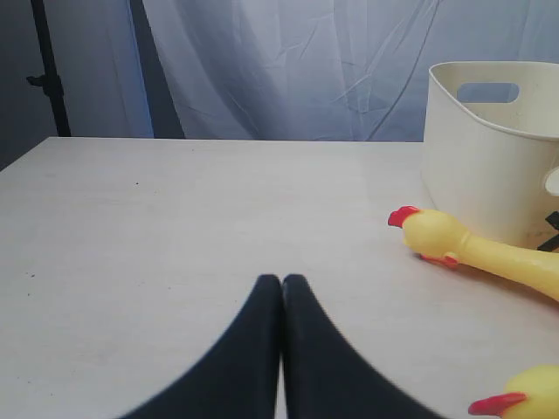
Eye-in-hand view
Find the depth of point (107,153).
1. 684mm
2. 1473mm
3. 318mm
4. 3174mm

1. 684mm

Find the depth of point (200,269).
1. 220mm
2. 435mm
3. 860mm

2. 435mm

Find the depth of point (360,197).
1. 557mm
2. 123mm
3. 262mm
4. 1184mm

1. 557mm

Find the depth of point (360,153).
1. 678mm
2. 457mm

1. 678mm

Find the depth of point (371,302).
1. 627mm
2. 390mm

2. 390mm

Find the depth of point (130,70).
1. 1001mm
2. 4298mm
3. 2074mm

1. 1001mm

